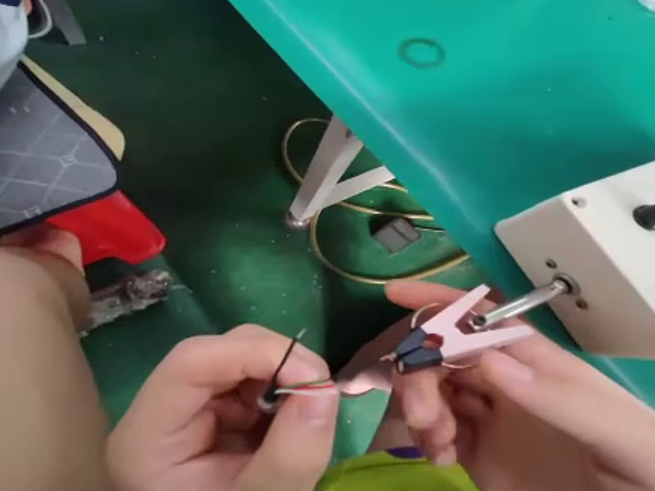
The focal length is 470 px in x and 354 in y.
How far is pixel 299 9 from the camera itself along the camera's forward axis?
26.7cm

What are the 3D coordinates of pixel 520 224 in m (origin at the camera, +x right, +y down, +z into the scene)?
(0.091, -0.013, 0.215)

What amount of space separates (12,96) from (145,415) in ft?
1.71

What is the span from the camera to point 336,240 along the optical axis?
1125 mm

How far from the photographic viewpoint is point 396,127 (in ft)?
0.82

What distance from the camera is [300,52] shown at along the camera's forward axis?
25.7cm

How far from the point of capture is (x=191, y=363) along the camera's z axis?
171mm

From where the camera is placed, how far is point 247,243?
1040 mm

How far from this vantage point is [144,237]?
3.174 ft

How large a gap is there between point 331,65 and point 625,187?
0.583 ft

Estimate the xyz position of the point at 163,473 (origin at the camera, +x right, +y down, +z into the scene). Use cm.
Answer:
(-5.1, 9.5, 18.0)

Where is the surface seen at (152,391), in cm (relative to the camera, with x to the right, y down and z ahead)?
(-5.5, 6.0, 17.4)

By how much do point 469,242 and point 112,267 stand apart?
2.669 feet

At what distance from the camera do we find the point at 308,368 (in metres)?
0.17

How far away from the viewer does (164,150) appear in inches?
44.38
